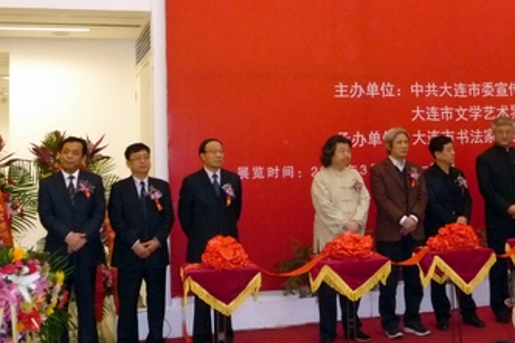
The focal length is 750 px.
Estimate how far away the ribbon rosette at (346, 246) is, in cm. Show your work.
Opposite edges: (320, 250), (373, 250)
True span ≈ 31.6 cm
Span in pixels = 373 - 320 = 53 px
Distance = focal length * true span / span in pixels = 750 * 31.6 / 53 = 447.2 cm
